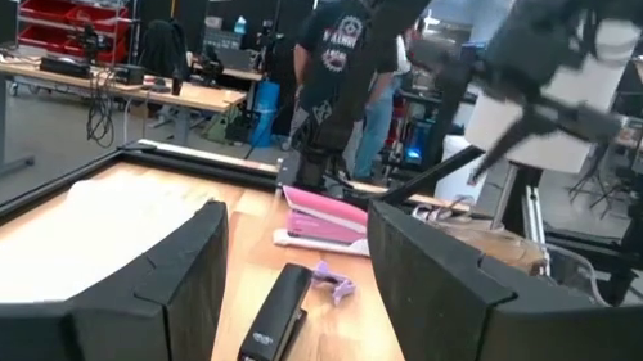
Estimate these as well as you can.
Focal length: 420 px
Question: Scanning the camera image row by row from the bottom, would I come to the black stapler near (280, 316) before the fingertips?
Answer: yes

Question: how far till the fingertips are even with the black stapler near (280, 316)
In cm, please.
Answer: around 19.0 centimeters

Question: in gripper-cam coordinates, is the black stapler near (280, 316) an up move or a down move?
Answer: down

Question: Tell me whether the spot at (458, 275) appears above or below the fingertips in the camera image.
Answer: below

